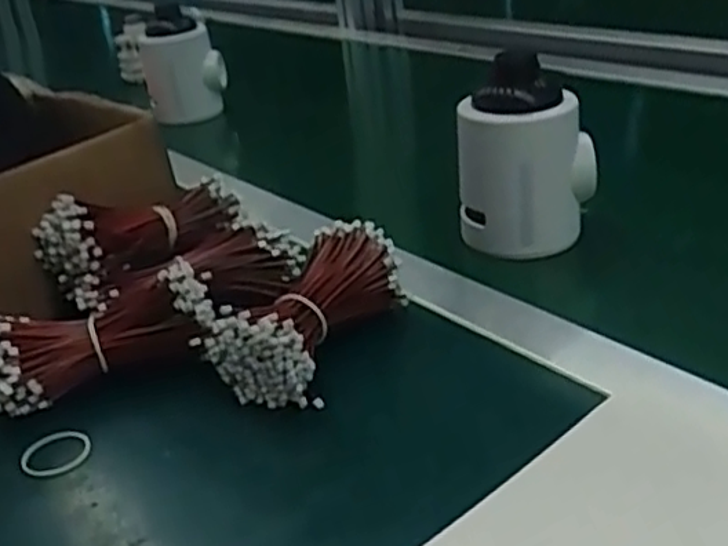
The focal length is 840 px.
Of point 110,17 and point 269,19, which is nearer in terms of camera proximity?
point 269,19

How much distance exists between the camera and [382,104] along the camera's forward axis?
1409mm

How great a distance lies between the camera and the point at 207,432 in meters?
0.422

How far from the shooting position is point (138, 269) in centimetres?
50.6

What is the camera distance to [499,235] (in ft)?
1.796

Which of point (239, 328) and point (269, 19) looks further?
point (269, 19)

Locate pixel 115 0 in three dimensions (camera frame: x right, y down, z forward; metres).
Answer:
(-0.565, -0.618, 1.895)

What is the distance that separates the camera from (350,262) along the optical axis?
1.556ft

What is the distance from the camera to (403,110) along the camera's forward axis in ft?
4.673

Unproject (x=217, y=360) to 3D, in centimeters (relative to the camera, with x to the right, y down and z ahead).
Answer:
(-7.6, 4.5, 43.4)

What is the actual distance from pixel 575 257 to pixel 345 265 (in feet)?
0.579

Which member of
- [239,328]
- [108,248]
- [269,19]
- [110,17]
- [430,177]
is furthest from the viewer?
[110,17]

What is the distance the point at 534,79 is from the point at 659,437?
0.823ft

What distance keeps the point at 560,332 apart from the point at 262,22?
40.07 inches

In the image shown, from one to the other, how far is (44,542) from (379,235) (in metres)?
0.236

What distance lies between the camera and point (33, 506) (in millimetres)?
394

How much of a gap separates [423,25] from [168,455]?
3.354 ft

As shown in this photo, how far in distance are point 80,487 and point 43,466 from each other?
0.024 meters

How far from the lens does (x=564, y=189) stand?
21.04 inches

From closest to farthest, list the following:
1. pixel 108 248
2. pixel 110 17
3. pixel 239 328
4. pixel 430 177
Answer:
pixel 239 328
pixel 108 248
pixel 430 177
pixel 110 17

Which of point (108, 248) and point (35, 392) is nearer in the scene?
point (35, 392)

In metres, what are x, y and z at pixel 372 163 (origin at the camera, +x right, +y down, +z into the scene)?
(0.017, -0.207, 1.579)

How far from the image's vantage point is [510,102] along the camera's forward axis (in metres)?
0.514
